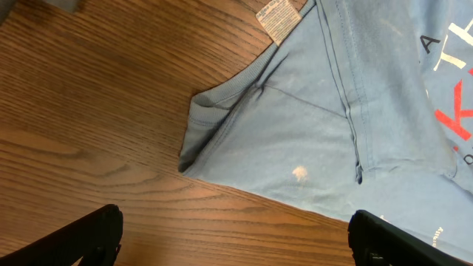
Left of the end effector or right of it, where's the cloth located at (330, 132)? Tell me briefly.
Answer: right
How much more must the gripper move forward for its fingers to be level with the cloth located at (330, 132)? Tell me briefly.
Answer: 0.127m or so.
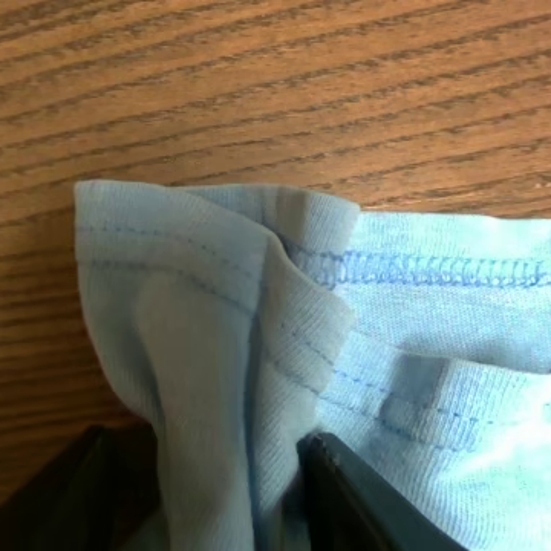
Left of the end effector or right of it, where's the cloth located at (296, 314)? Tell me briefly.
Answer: right
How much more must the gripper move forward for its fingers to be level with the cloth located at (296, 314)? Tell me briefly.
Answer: 0.009m or so.
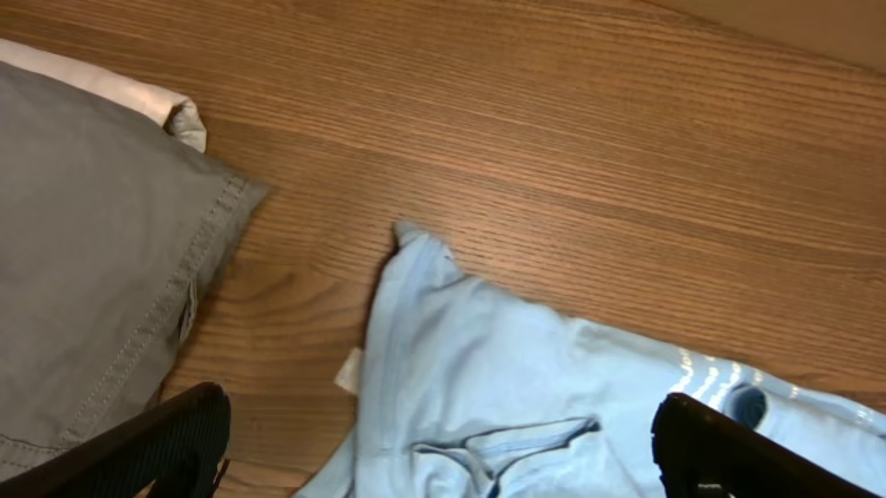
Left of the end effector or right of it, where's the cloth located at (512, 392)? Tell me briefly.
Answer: right
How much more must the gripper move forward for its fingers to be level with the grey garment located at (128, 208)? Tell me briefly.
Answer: 0.133m or so.
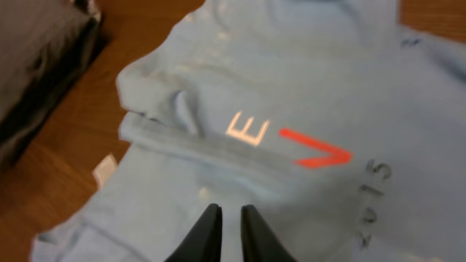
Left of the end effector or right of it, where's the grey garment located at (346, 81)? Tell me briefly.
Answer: right
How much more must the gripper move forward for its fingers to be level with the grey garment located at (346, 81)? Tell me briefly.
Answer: 0.119m or so.
